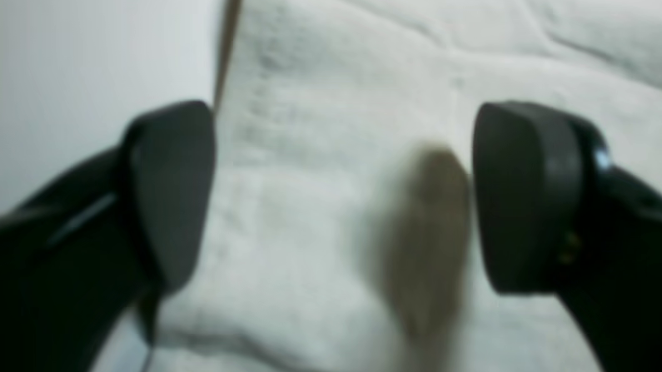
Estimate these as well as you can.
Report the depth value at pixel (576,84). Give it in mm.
145 millimetres
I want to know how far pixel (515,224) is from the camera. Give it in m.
0.081 metres
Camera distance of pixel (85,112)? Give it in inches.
4.5 inches
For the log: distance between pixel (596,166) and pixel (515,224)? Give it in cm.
1.7 centimetres
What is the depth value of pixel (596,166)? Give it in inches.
2.8 inches
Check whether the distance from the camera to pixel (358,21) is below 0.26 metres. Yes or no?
yes
